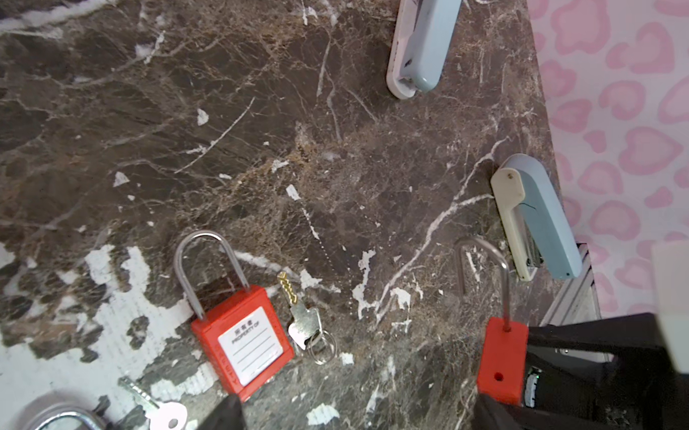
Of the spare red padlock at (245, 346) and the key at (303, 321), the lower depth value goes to the spare red padlock.
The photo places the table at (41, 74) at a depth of 15.3 cm.
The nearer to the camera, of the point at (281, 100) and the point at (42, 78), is the point at (42, 78).
